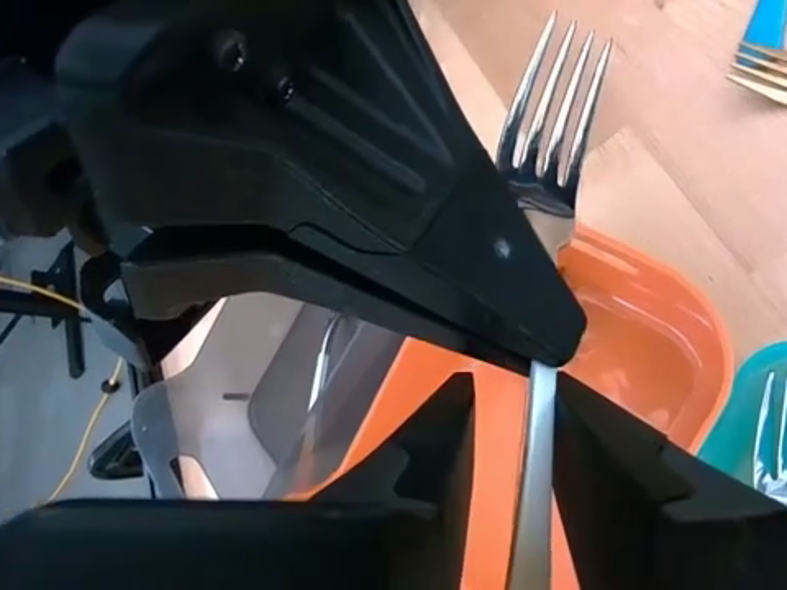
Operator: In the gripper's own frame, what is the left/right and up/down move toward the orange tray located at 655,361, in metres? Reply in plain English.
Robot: It's 0.081 m right and 0.055 m down.
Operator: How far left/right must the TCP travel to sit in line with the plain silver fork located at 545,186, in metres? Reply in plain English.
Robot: 0.008 m right, more or less.
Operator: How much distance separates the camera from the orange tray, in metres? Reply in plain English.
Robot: Roughly 0.245 m.
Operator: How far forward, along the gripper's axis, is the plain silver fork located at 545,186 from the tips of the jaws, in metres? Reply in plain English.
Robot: The plain silver fork located at 545,186: 0.017 m.
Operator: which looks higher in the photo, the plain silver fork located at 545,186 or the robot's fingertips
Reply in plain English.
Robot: The plain silver fork located at 545,186 is higher in the photo.
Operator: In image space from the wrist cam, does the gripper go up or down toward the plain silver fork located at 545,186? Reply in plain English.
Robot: Direction: up.
